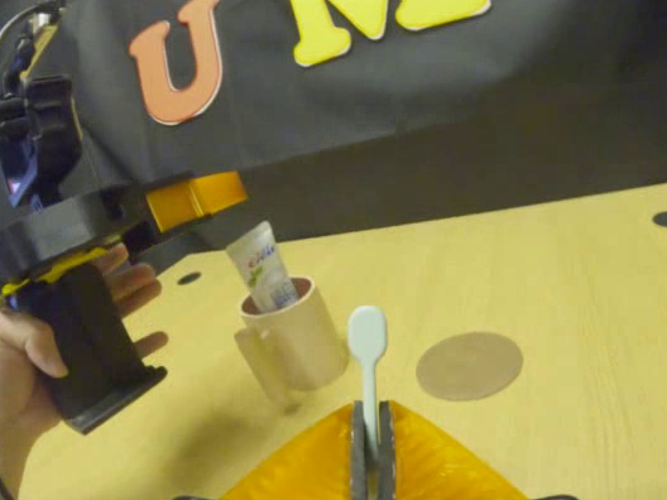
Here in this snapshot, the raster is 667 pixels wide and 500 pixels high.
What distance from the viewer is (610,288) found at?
12.55 inches

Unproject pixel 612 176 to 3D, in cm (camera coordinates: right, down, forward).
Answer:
(41.0, -12.0, 48.9)

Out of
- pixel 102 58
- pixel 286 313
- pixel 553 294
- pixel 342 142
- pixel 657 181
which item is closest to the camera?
pixel 286 313

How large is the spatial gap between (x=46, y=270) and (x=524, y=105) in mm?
583

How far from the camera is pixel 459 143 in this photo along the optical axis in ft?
1.871

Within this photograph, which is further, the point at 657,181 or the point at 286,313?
the point at 657,181

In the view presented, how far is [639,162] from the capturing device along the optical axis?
1.497 feet

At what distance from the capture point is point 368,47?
0.568m

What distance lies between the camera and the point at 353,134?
639 millimetres

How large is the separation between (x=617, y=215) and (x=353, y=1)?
1.804ft

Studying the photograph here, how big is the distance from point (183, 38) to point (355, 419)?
90.9cm

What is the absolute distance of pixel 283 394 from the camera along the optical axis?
314 millimetres

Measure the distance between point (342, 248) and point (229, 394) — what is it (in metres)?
0.358

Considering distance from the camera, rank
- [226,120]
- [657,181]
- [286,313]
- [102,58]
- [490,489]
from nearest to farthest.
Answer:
[490,489] < [286,313] < [657,181] < [226,120] < [102,58]

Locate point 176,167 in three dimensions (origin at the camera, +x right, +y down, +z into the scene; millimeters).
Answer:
(-366, -209, 868)

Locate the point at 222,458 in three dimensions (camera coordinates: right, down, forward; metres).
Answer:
(-0.093, 0.190, 0.277)

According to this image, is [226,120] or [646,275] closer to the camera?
[646,275]

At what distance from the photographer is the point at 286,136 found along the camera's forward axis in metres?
0.699

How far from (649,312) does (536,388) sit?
0.437 ft

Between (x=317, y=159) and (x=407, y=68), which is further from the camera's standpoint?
(x=317, y=159)

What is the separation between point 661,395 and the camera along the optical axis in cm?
18.7

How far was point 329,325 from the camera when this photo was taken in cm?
33.1

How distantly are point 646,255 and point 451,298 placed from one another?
223 millimetres
